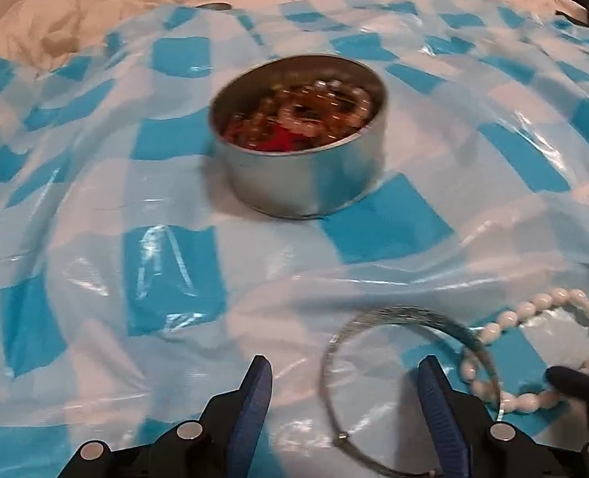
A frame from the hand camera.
Straight-line distance, the surface at (360, 59) to the surface at (374, 76): 5.8in.
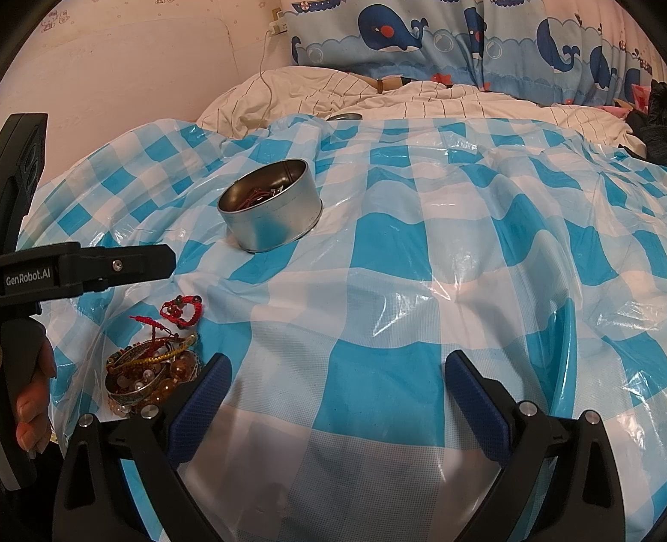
Straight-line distance, the surface at (439, 428) to the surface at (251, 306): 5.2in.
